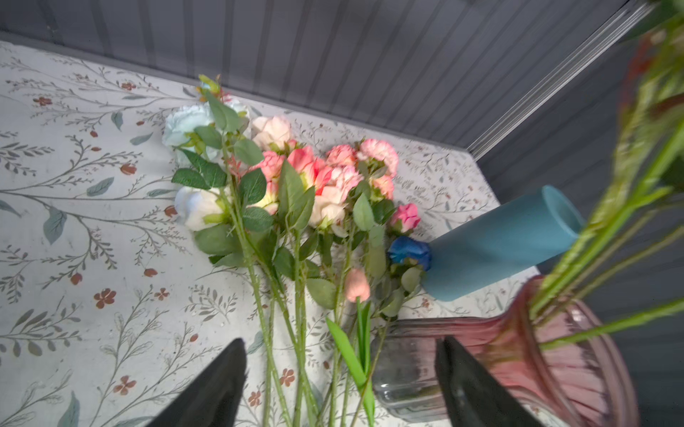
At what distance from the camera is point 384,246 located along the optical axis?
40.7cm

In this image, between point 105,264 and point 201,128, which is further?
point 201,128

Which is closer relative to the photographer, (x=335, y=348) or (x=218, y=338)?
(x=218, y=338)

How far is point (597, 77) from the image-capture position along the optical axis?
565 millimetres

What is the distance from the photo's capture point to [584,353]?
18.3 cm

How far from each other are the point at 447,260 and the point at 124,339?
1.279 feet

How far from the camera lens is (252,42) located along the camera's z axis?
41.8 cm

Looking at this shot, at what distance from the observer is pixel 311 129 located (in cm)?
49.1

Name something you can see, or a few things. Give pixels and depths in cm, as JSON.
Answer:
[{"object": "teal ceramic vase", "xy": [499, 240], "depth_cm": 29.9}, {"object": "dark blue rose", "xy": [409, 253], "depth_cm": 35.8}]

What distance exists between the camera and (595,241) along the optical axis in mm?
152

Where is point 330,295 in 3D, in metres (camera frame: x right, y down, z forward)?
(-0.016, 0.102, 0.318)

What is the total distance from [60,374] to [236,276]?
0.15 meters

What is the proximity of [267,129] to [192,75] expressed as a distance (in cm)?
21.0

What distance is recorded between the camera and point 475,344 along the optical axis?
0.664 feet

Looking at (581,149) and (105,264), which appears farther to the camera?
(581,149)

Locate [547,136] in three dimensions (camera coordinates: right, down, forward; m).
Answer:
(0.557, -0.195, 0.649)

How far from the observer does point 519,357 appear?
0.15m

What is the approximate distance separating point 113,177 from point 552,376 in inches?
17.49
